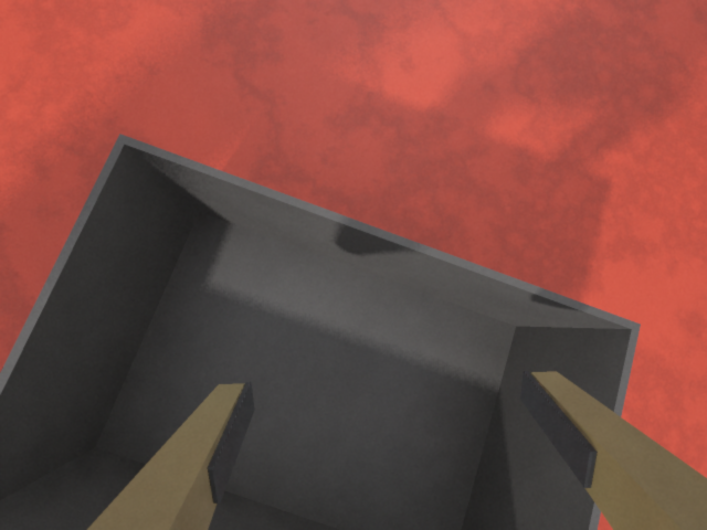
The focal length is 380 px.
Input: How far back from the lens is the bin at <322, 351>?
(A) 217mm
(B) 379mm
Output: A
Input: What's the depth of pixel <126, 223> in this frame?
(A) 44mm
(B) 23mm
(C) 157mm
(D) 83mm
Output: C
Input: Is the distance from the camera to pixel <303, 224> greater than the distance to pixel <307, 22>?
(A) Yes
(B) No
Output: B
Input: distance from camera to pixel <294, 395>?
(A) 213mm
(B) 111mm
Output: A
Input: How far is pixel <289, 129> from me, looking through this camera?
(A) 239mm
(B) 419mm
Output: A
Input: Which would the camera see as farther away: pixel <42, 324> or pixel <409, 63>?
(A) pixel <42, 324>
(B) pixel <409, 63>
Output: B
